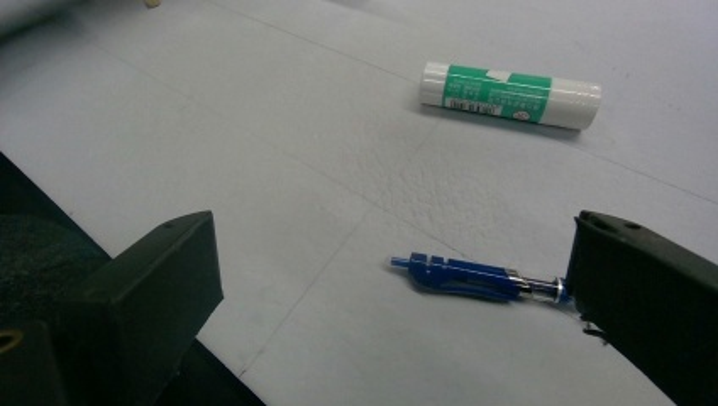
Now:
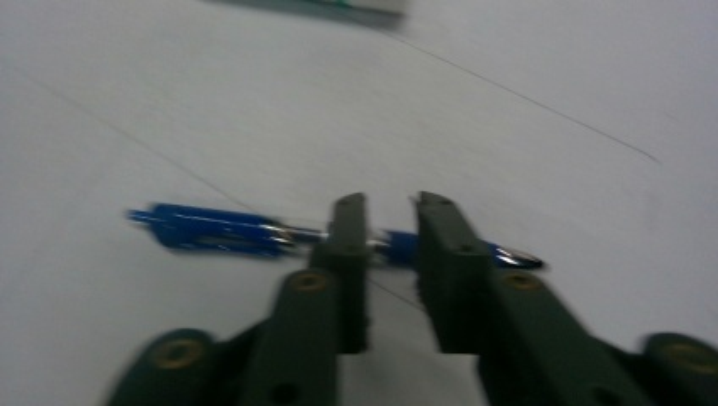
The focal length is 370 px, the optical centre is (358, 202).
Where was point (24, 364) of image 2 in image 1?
[305, 372]
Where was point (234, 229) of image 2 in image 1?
[478, 276]
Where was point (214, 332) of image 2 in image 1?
[460, 359]
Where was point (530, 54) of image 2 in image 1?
[689, 163]
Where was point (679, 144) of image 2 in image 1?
out of view
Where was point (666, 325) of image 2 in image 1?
out of view
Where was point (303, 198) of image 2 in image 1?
[522, 258]
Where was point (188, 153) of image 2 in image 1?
[424, 219]
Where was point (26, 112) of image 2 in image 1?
[298, 183]
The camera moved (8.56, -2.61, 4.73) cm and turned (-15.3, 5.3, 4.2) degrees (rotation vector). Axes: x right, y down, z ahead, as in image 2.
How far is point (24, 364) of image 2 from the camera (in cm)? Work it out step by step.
In image 1: (305, 372)
Lens distortion: small
Without the rotation = (305, 372) rotated by (15.3, -5.3, -4.2) degrees = (284, 269)
Parallax in x = 284 - 24 = 260 px
Pixels from centre = 284 - 358 = -74 px
Depth = (focal length * move right - pixels from centre * move ahead) / parallax = (370 * 8.56 - (-74) * 4.73) / 260 = (3167.2 - (-350.02)) / 260 = 3517.22 / 260 = 13.5 cm
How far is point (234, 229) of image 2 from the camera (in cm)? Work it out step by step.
In image 1: (478, 276)
Lens distortion: small
Without the rotation = (478, 276) rotated by (15.3, -5.3, -4.2) degrees = (441, 168)
Parallax in x = 441 - 234 = 207 px
Pixels from centre = 441 - 358 = 83 px
Depth = (focal length * move right - pixels from centre * move ahead) / parallax = (370 * 8.56 - 83 * 4.73) / 207 = (3167.2 - 392.59) / 207 = 2774.61 / 207 = 13.4 cm
